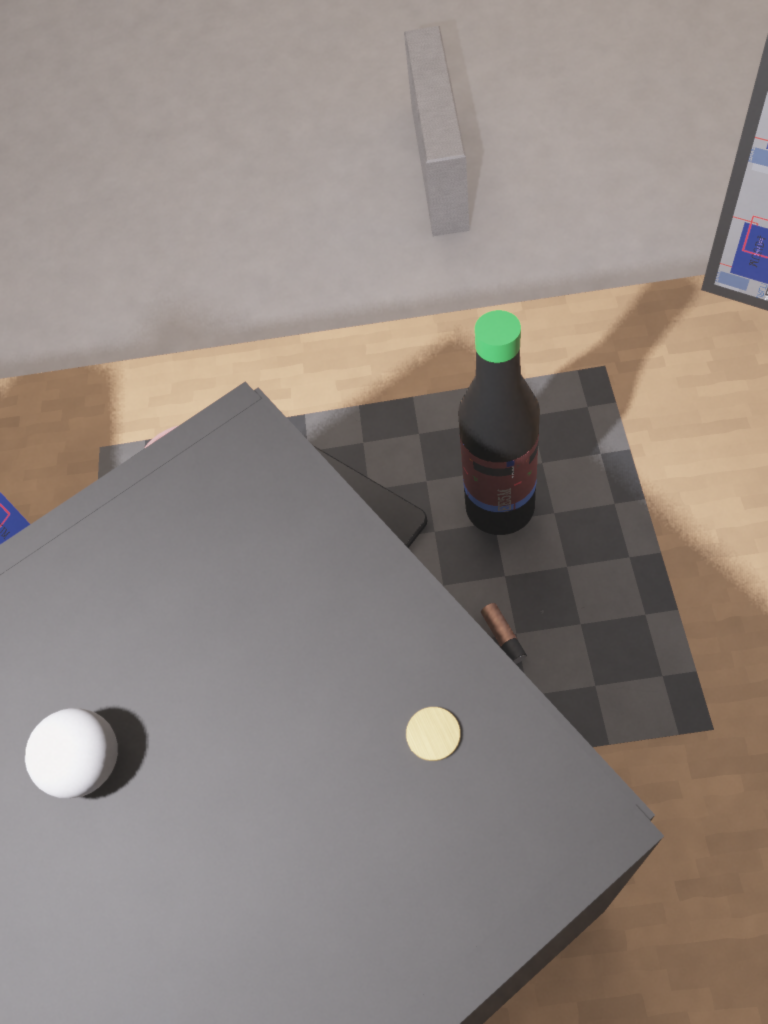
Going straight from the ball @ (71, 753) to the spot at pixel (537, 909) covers 21 cm.
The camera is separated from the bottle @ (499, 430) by 65 cm.
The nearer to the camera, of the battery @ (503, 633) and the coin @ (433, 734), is the coin.
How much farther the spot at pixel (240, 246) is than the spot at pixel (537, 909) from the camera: 185 cm.
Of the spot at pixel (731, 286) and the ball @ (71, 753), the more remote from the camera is the spot at pixel (731, 286).
